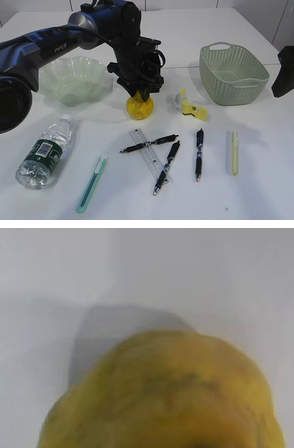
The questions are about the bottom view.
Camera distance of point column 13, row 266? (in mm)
Around 174 mm.
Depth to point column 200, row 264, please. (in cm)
Somewhere near 17.3 cm.
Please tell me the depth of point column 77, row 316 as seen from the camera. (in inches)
It's about 6.9 in away.
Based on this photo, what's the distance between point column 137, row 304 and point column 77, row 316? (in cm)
About 2.0 cm apart.
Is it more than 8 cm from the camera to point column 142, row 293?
yes
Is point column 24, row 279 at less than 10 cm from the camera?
no
